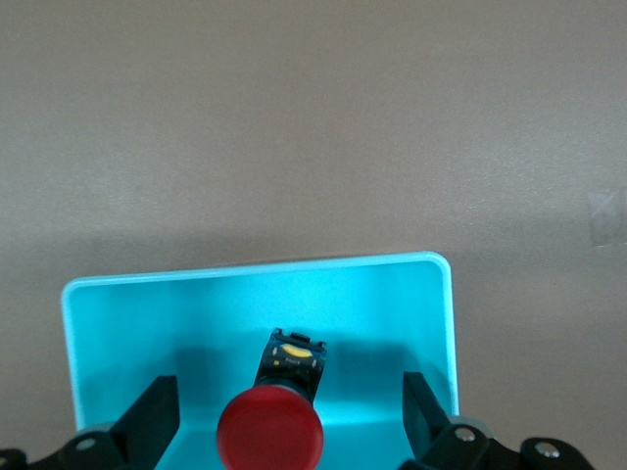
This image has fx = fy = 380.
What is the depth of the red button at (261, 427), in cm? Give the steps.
Actual size ≈ 3.7 cm
Opposite edges: (217, 427), (321, 427)
Size in pixels = 321 - 217 = 104 px
Depth = focal length × actual size / size in pixels = 380 × 3.7 / 104 = 13.5 cm
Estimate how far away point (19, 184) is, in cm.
21.2
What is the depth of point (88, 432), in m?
0.107
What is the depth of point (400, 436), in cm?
19.8
